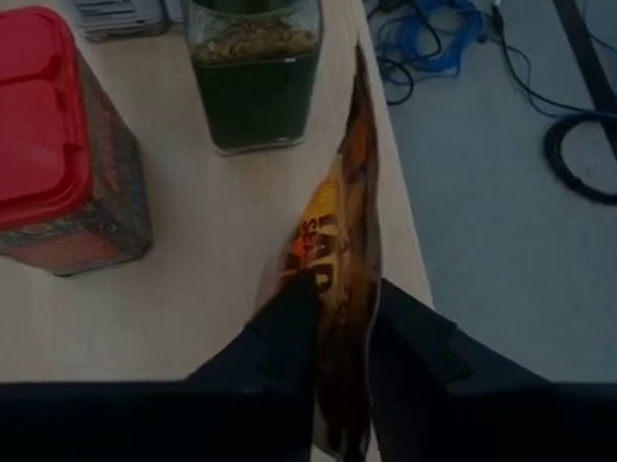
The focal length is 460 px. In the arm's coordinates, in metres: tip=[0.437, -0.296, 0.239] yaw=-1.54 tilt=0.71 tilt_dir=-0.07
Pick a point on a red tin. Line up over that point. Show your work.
Red tin: pixel (7, 139)
Spot straight below the gripper: (304, 324)
Offset right in the picture ≈ -0.087 m
Offset up in the picture ≈ 0.038 m
Picture right, in the arm's axes = (cos(yaw), sin(yaw)) = (cos(-1.54), sin(-1.54)) = (0.031, -1.000)
Picture up, in the arm's axes = (-sin(yaw), cos(yaw)) = (1.000, 0.031)
Move = offset right × picture right + offset up × picture up = -0.087 × (0.031, -1.000) + 0.038 × (1.000, 0.031) = (0.035, 0.088) m
Target = tip + move = (0.437, -0.296) + (0.035, 0.088) = (0.472, -0.208) m
Distance to move = √(0.035² + 0.088²) = 0.095 m
Lined up before the move (within 0.02 m)? 0.095 ≥ 0.02, so no
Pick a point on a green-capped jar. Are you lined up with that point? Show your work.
Green-capped jar: pixel (252, 48)
Spot straight below the gripper: (304, 324)
Offset right in the picture ≈ -0.023 m
Offset up in the picture ≈ 0.071 m
Picture right, in the arm's axes = (cos(yaw), sin(yaw)) = (cos(-1.54), sin(-1.54)) = (0.031, -1.000)
Picture up, in the arm's axes = (-sin(yaw), cos(yaw)) = (1.000, 0.031)
Move = offset right × picture right + offset up × picture up = -0.023 × (0.031, -1.000) + 0.071 × (1.000, 0.031) = (0.070, 0.025) m
Target = tip + move = (0.437, -0.296) + (0.070, 0.025) = (0.507, -0.271) m
Distance to move = √(0.070² + 0.025²) = 0.074 m
Lined up (within 0.02 m)? 0.074 ≥ 0.02, so no
